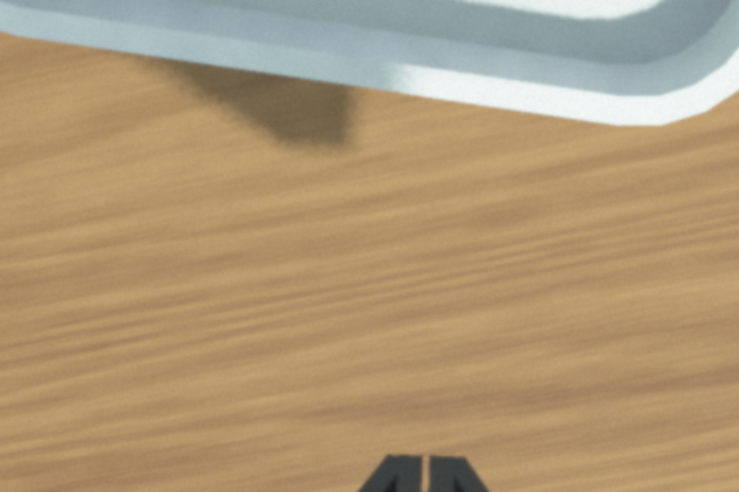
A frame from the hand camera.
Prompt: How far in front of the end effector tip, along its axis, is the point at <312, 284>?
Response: around 4.7 cm

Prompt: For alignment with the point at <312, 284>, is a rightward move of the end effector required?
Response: no

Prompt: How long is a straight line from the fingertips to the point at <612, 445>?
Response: around 6.1 cm

